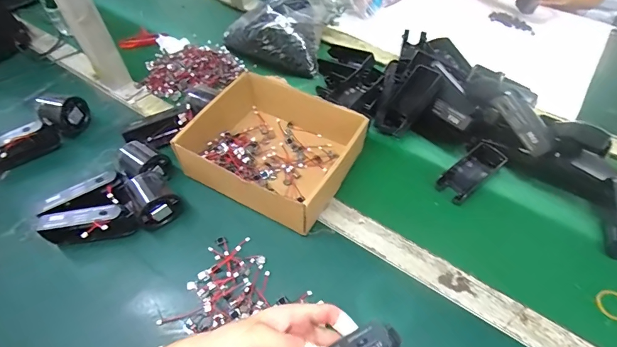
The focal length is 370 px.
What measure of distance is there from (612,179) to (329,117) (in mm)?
386

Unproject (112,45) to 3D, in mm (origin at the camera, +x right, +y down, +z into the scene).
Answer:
(-311, -203, 584)

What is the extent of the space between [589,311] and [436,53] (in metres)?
0.484

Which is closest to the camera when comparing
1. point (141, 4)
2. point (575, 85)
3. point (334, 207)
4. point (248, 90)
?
point (334, 207)

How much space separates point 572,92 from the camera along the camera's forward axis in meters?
0.645

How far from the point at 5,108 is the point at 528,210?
85.5cm

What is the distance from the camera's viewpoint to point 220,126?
58.6cm

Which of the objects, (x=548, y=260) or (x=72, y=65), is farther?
(x=72, y=65)

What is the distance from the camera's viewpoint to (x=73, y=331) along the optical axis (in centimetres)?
50.5

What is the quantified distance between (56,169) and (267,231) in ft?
1.128

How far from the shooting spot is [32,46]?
2.336ft

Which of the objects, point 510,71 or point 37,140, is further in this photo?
point 510,71

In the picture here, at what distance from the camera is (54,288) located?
492 mm

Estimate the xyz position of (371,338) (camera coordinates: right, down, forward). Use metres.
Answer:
(0.050, 0.130, 0.291)

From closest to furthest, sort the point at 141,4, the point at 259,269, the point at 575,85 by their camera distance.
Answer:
the point at 259,269 → the point at 575,85 → the point at 141,4

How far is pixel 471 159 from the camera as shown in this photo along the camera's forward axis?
549 mm

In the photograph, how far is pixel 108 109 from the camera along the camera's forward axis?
2.023 ft

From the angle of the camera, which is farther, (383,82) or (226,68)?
(226,68)

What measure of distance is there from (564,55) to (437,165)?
0.369m

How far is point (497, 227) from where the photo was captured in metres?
0.571

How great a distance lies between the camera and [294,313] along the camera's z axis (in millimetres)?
340

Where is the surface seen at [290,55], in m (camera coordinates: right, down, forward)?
(-0.032, -0.210, 0.658)

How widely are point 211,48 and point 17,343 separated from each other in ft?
1.785
